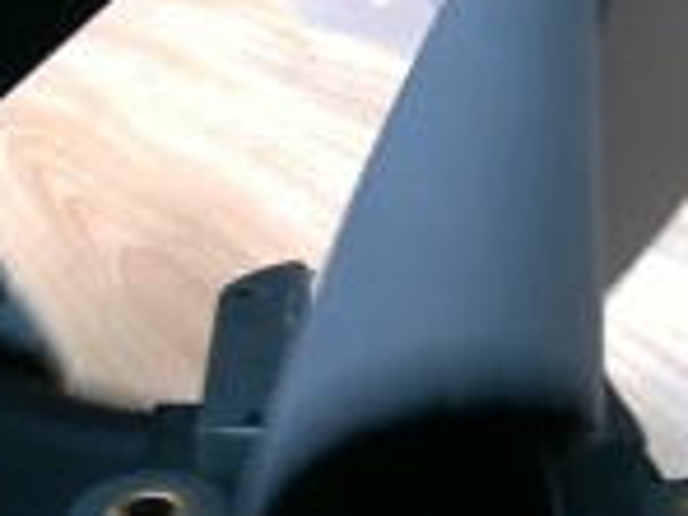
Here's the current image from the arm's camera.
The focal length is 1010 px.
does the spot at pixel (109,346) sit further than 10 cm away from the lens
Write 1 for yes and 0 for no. 1
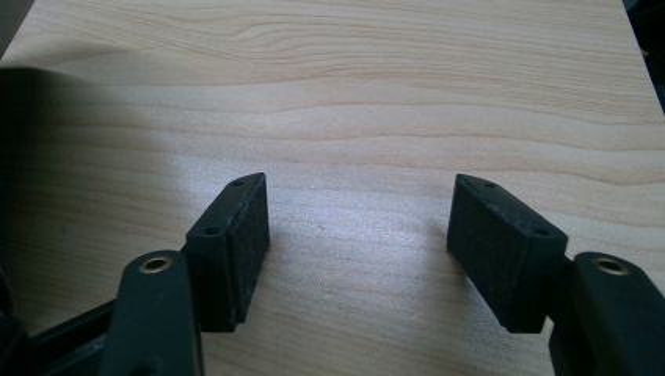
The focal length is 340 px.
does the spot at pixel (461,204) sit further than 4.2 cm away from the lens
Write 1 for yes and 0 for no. 1
